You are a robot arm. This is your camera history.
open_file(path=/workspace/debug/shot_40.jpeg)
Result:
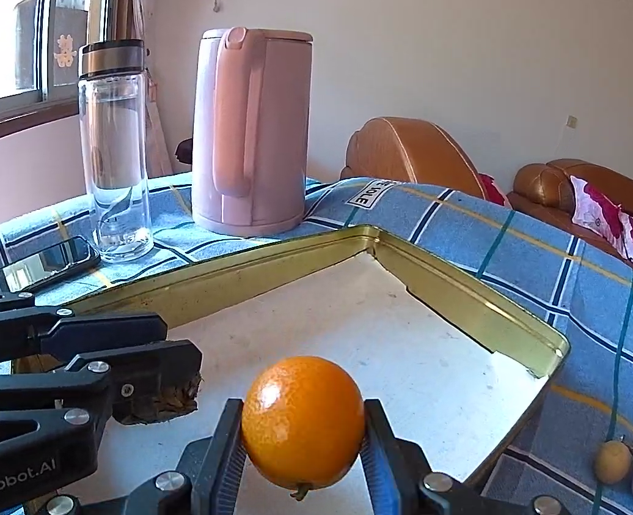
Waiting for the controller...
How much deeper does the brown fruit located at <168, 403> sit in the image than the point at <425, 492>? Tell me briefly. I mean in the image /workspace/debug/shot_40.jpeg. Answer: 67 mm.
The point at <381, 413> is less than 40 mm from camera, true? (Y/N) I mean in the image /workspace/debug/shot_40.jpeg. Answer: N.
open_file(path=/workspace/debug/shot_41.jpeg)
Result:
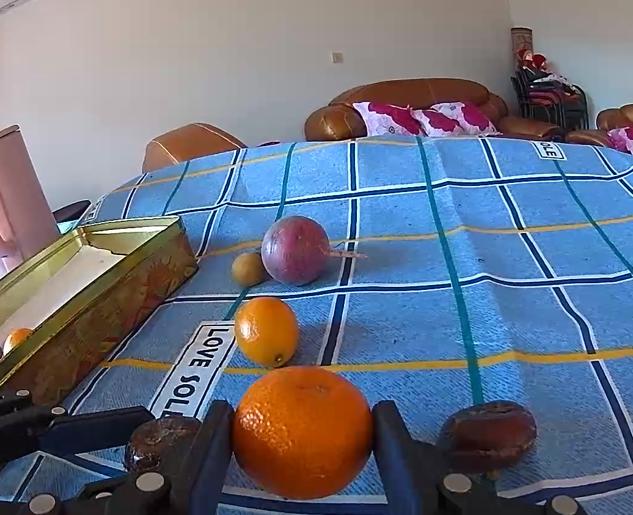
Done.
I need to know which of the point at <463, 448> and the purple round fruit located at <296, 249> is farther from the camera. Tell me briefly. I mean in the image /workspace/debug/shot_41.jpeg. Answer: the purple round fruit located at <296, 249>
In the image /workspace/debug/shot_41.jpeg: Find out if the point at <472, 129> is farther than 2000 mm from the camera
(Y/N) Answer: Y.
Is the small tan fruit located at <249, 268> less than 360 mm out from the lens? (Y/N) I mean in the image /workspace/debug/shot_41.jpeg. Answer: Y.
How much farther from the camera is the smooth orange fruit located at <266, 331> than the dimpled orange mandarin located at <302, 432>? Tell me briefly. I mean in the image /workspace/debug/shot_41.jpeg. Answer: 98 mm behind.
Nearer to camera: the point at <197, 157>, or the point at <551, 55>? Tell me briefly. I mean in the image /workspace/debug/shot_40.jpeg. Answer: The point at <197, 157>, I think.
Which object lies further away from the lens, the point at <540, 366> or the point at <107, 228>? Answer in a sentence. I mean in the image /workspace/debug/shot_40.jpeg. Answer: The point at <107, 228> is the more distant one.
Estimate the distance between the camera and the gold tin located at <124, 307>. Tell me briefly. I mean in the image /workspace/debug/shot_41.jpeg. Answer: Roughly 255 mm from the viewpoint.
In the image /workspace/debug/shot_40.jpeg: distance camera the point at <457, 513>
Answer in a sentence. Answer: That's 56 mm.
